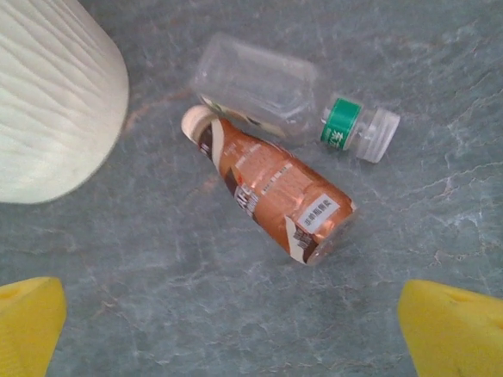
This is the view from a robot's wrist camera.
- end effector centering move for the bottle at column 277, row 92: right by 3.5 centimetres / up by 1.2 centimetres
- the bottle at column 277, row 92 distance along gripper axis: 18.7 centimetres
